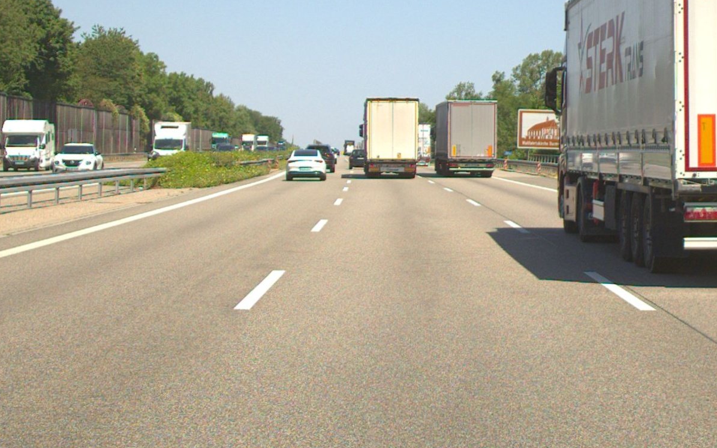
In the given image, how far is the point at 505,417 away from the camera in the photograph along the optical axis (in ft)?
38.0

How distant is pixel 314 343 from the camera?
15734 millimetres

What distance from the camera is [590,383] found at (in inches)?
521

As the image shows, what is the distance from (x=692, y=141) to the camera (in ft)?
72.8

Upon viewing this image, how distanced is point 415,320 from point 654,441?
7.25 meters

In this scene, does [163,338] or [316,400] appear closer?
[316,400]

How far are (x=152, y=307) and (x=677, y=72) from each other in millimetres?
7213

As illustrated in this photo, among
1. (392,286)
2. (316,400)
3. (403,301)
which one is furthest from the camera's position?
(392,286)

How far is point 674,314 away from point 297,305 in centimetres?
351

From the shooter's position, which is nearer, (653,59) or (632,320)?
(632,320)

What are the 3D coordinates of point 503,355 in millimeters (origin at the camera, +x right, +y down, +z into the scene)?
(1060, 954, 14945)

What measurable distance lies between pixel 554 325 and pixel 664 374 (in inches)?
136

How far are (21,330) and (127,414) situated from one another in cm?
539

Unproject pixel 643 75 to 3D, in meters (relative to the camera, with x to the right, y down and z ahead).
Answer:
(3.70, -1.92, 26.52)

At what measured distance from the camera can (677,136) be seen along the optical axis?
23236 millimetres

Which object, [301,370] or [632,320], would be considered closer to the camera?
[301,370]

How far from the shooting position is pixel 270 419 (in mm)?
11424

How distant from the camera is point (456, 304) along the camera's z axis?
19490mm

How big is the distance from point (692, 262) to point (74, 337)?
9.26 metres

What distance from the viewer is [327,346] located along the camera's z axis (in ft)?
51.3

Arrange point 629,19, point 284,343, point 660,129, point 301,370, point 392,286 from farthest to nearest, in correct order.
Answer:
point 629,19, point 660,129, point 392,286, point 284,343, point 301,370

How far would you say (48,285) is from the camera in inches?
870

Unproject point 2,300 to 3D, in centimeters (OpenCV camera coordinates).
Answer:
(-337, 72, 1963)
